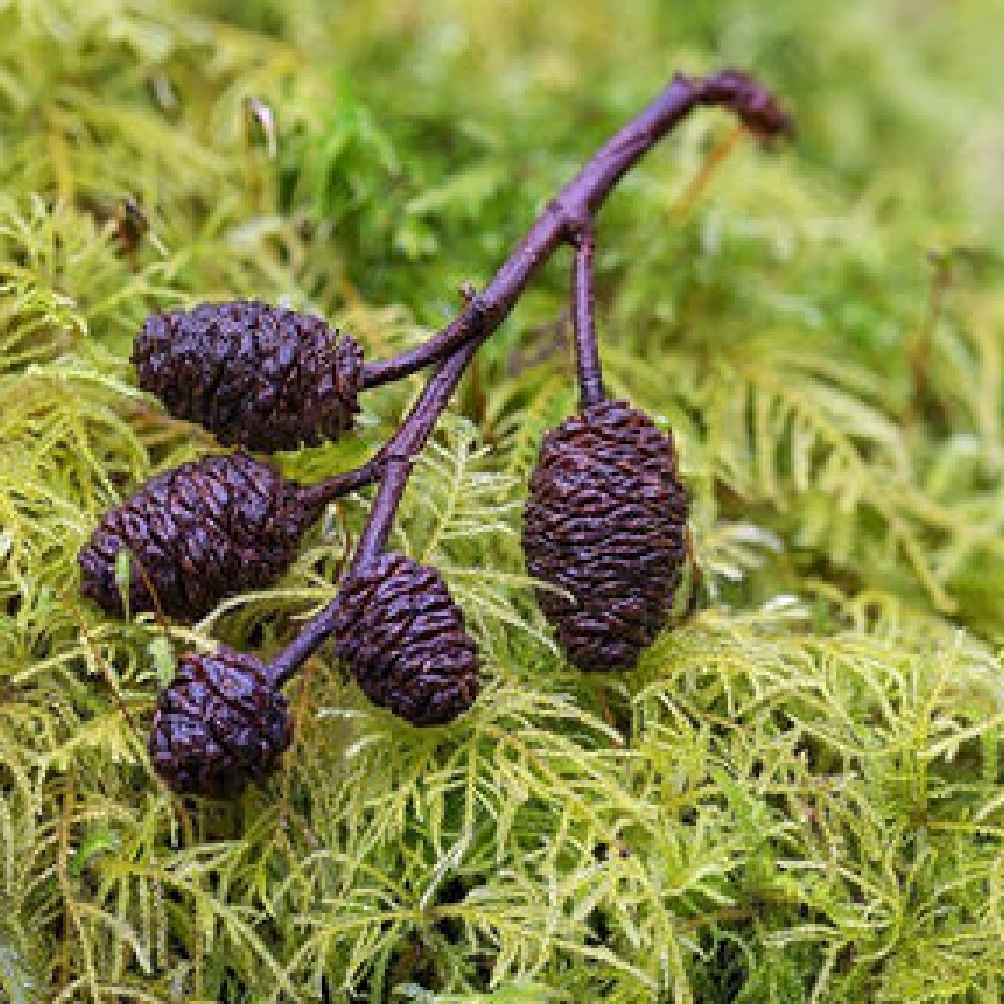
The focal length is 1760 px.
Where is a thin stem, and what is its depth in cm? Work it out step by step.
Position in the image: (498, 306)
Edges: (267, 669), (715, 75)
Apparent size = √((715 - 267)² + (669 - 75)²) = 744 px
True size ≈ 5.9 cm
Distance = focal length × true size / apparent size = 1760 × 5.9 / 744 = 14.0 cm
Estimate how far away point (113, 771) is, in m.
0.118
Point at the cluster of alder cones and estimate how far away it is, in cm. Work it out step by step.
Position in the image: (390, 592)
Edges: (152, 725), (788, 124)
Apparent size = √((788 - 152)² + (725 - 124)²) = 875 px
True size ≈ 6.0 cm
Distance = focal length × true size / apparent size = 1760 × 6.0 / 875 = 12.1 cm
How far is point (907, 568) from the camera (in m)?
0.148
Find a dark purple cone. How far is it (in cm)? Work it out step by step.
Position in the image: (606, 533)
Edges: (606, 400), (606, 669)
Apparent size = 669 - 400 = 269 px
True size ≈ 1.9 cm
Distance = focal length × true size / apparent size = 1760 × 1.9 / 269 = 12.4 cm
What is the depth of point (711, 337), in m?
0.158
